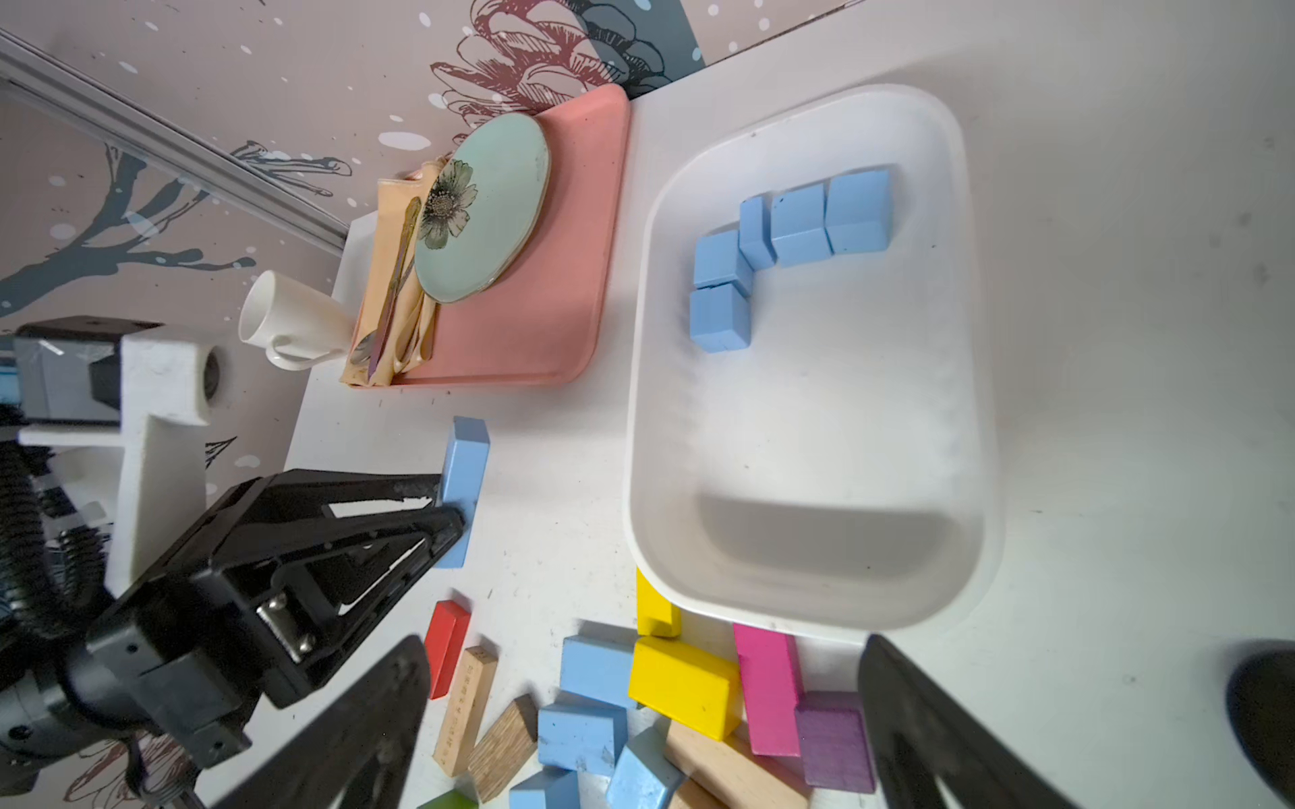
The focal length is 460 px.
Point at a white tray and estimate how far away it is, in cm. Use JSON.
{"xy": [811, 481], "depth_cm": 25.8}
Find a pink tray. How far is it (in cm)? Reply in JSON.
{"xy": [519, 335], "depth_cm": 41.6}
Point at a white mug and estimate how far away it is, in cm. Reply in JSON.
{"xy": [294, 321], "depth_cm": 51.0}
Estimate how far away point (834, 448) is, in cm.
25.5
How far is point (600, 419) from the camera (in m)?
0.349
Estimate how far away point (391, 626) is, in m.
0.418
